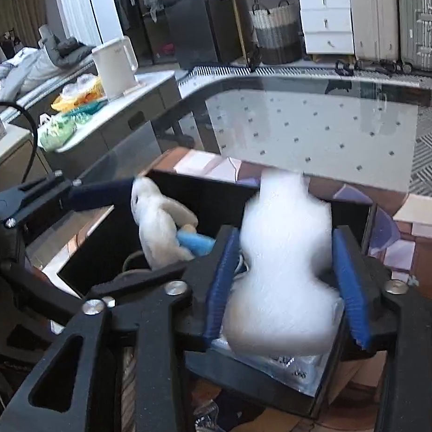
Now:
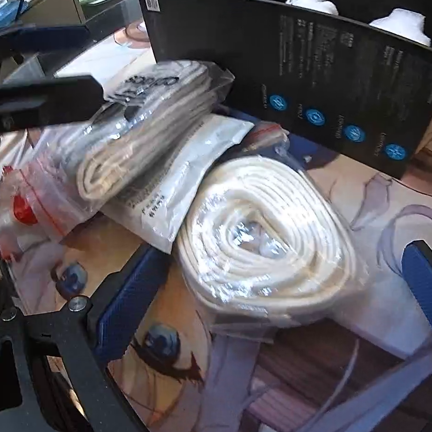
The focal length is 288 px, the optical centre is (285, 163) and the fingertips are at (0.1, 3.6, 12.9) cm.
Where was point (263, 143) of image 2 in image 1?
[197, 411]
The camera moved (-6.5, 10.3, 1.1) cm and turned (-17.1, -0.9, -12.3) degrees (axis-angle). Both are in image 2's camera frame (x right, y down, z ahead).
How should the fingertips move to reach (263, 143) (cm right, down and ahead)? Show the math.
Same point in image 1: (197, 411)
Lens distortion: too large to triangulate
Depth by eye ≈ 14.0 cm
Right of the camera = (x − centre x) × depth ÷ focal length = (263 − 285) × 14.0 ÷ 288 = -1.1 cm
Down from the camera = (y − centre y) × depth ÷ focal length = (143 − 163) × 14.0 ÷ 288 = -1.0 cm
From the fingertips = (right, down, depth) − fingertips = (-1.1, -1.0, 14.0) − (0.1, 3.6, 12.9) = (-1.2, -4.6, 1.1) cm
Would closing now pinch that exact spot? no
